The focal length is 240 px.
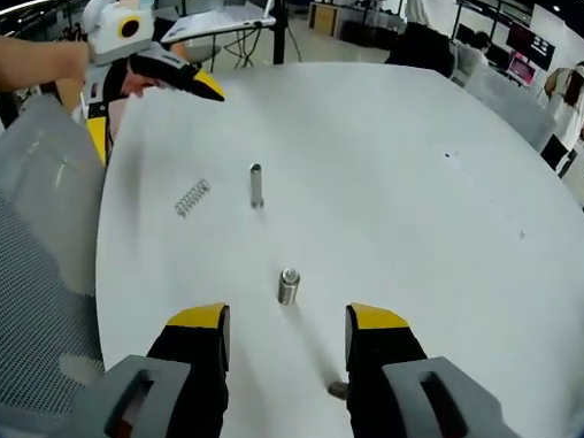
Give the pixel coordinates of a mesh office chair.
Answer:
[15,275]

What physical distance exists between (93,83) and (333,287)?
0.322 meters

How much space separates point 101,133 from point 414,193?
1.282 feet

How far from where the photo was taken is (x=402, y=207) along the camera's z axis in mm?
304

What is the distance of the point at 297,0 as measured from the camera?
375.2 centimetres

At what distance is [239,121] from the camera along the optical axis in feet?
1.306

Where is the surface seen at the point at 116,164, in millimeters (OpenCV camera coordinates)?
(-283, -83, 313)

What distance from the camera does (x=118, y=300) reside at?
0.196 meters

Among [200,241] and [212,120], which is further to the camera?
[212,120]

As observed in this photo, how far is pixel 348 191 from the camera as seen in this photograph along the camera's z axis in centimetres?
31.3

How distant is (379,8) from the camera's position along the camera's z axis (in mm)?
3497

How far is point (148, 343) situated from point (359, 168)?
0.343 m

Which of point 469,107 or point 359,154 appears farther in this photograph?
point 469,107

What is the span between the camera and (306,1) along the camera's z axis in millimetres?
3773

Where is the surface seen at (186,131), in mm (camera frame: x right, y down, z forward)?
(-180, -149, 372)

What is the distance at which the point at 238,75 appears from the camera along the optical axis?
0.543 metres

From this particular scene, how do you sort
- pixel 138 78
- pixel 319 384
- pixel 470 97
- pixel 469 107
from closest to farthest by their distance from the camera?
pixel 319 384 → pixel 138 78 → pixel 469 107 → pixel 470 97

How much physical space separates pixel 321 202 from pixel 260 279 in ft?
0.402
